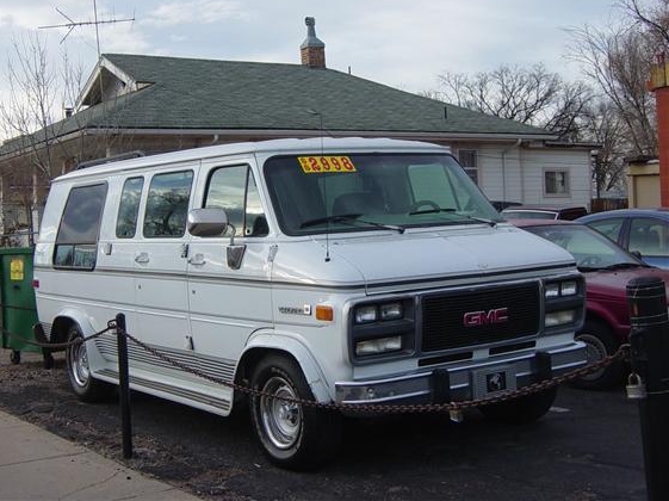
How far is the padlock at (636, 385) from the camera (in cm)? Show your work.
Endpoints: (636, 373), (636, 400)
True span ≈ 12.1 cm
Span in pixels = 400 − 373 = 27 px
Focal length ≈ 820 px
Depth = focal length × true span / span in pixels = 820 × 12.1 / 27 = 367.5 cm
